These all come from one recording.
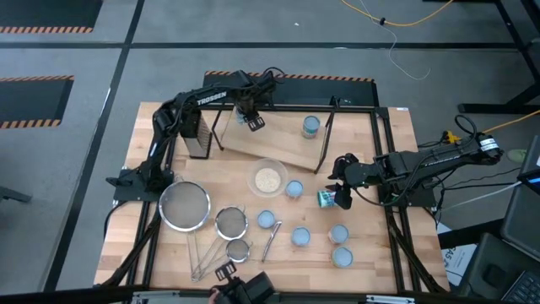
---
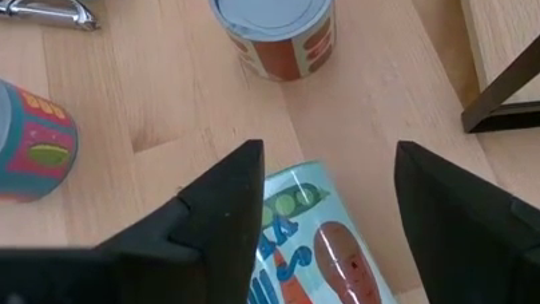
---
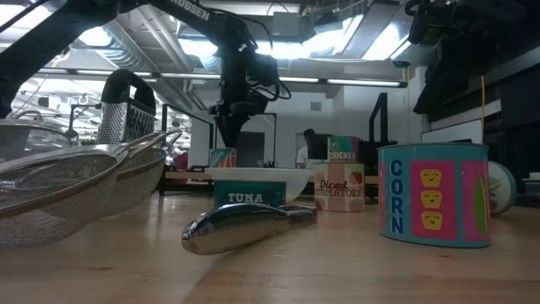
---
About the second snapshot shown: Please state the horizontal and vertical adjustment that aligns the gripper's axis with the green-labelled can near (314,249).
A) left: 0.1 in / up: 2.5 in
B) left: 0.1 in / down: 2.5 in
B

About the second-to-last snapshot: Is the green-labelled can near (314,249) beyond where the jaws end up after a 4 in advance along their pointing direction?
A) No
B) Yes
A

